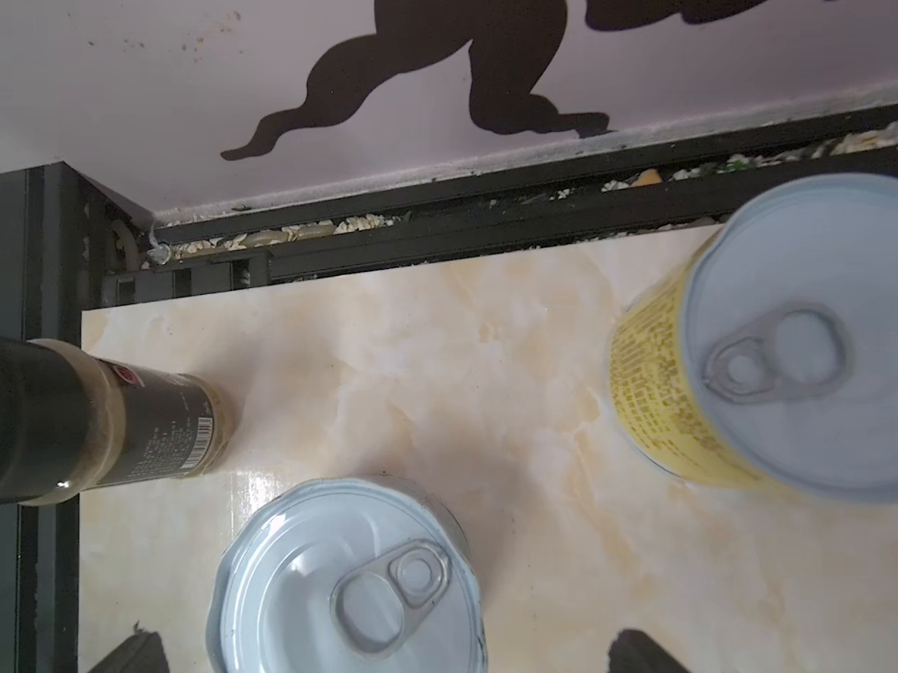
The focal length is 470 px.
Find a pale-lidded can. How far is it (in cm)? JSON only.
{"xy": [825, 360], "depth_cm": 11.4}
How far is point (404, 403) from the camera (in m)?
0.19
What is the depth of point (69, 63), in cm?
17.5
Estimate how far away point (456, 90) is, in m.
0.20
